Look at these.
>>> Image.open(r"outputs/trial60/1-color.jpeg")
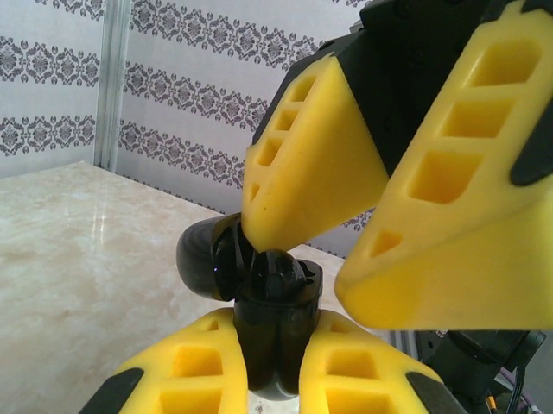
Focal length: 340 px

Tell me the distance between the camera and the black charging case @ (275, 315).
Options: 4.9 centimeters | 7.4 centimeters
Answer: 7.4 centimeters
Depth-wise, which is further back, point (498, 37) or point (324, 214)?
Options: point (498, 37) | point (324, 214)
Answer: point (324, 214)
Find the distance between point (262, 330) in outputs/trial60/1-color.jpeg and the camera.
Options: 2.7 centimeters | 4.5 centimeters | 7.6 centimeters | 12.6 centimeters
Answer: 7.6 centimeters
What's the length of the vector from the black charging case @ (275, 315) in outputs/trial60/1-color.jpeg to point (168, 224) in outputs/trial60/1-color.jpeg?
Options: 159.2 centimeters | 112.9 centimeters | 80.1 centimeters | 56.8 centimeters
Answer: 56.8 centimeters
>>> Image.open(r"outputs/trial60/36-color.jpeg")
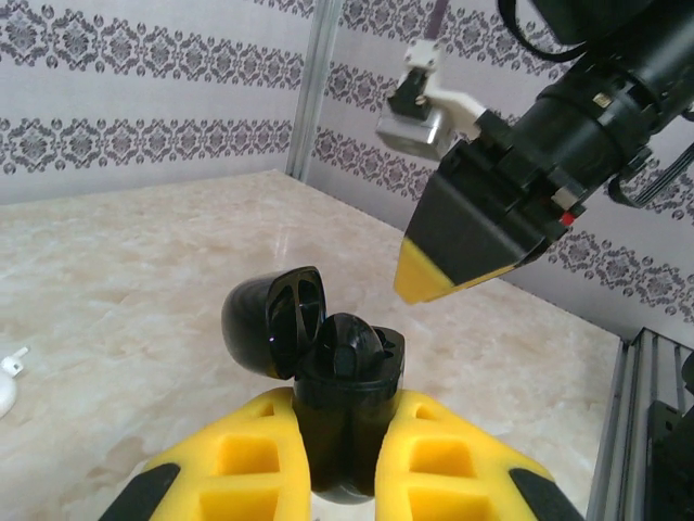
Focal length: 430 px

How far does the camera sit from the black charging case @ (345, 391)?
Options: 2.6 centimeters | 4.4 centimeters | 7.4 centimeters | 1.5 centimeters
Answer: 7.4 centimeters
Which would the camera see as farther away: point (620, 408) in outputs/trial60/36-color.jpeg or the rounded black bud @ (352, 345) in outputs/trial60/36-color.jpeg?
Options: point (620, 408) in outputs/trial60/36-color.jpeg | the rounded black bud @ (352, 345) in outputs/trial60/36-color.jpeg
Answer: point (620, 408) in outputs/trial60/36-color.jpeg
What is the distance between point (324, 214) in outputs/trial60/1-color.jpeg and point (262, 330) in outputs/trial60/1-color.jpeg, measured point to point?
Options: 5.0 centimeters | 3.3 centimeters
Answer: 5.0 centimeters
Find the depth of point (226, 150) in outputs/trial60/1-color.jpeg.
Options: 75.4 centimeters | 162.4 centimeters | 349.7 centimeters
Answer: 75.4 centimeters
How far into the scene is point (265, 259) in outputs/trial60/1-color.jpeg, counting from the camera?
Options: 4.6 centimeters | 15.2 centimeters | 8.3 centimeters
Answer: 8.3 centimeters
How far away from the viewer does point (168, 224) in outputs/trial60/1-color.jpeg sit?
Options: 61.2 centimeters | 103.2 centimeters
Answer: 61.2 centimeters
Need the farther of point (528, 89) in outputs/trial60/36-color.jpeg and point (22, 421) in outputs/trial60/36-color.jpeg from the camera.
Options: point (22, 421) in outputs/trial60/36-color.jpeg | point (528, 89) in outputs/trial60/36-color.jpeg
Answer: point (528, 89) in outputs/trial60/36-color.jpeg
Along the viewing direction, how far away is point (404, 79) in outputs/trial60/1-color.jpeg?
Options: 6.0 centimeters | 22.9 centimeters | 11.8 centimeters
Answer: 11.8 centimeters
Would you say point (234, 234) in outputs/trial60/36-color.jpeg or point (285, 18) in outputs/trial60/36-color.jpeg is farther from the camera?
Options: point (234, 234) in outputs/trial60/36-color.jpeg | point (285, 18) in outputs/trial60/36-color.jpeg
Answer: point (285, 18) in outputs/trial60/36-color.jpeg
